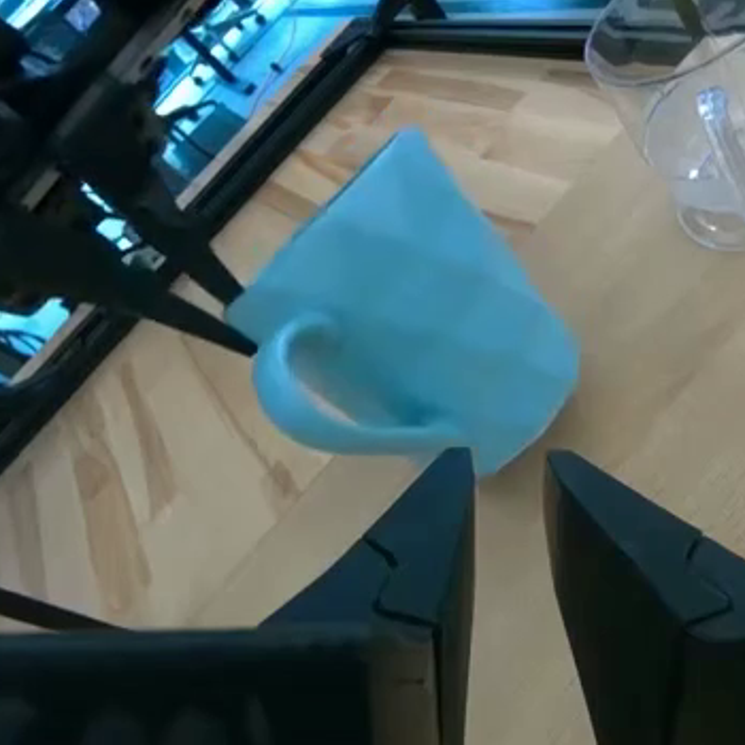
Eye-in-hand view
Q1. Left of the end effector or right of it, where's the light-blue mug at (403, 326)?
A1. The answer is left.

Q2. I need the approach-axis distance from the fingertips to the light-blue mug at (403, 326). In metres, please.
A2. About 0.111 metres along the axis.

